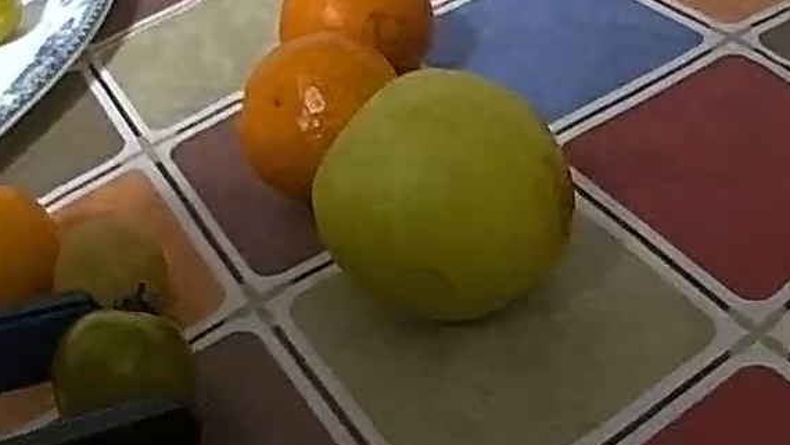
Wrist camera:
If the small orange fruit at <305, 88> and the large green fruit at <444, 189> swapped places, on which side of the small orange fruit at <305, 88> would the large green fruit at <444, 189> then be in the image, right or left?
left
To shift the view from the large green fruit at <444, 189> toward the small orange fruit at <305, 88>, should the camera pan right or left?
left
